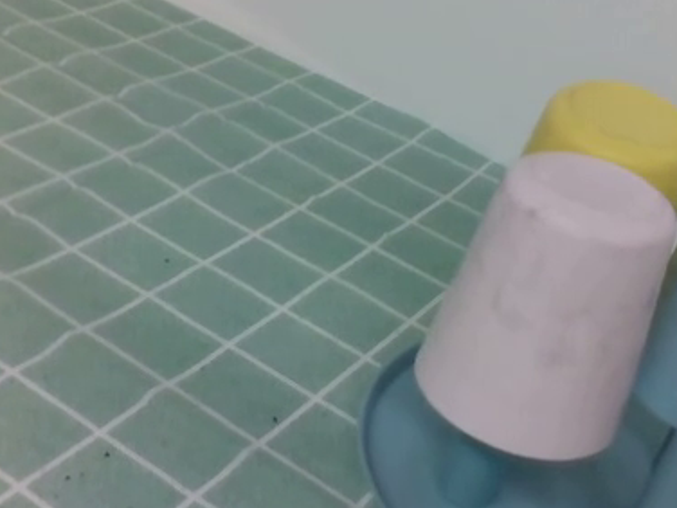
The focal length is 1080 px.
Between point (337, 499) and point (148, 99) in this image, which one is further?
point (148, 99)

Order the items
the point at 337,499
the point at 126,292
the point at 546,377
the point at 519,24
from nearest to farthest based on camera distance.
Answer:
the point at 546,377 < the point at 337,499 < the point at 126,292 < the point at 519,24

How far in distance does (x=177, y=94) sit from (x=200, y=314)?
0.719ft

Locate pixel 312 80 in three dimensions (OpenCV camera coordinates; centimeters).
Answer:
(-1.7, -11.5, 72.2)

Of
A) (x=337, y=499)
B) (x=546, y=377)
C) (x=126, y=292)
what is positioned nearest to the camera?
(x=546, y=377)

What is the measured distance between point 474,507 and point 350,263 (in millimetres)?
178

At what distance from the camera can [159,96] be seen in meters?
0.661

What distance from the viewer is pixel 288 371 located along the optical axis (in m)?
0.468

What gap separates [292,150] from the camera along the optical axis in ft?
2.088

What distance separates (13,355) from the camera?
17.52 inches

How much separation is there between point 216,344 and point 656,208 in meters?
0.213

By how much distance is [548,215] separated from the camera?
0.325 meters

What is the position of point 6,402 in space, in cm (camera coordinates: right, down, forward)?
(-12.9, 5.8, 42.2)

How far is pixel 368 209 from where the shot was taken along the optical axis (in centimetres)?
59.6

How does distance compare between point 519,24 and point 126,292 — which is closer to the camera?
point 126,292

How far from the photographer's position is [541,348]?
13.11 inches

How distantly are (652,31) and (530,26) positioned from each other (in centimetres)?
7.4

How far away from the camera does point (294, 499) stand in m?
0.406

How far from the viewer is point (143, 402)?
1.431 feet

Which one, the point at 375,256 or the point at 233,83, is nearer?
the point at 375,256

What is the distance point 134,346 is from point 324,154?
0.217 m

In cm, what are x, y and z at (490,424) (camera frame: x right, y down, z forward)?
(4.9, 5.5, 34.6)

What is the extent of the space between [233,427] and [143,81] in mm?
307
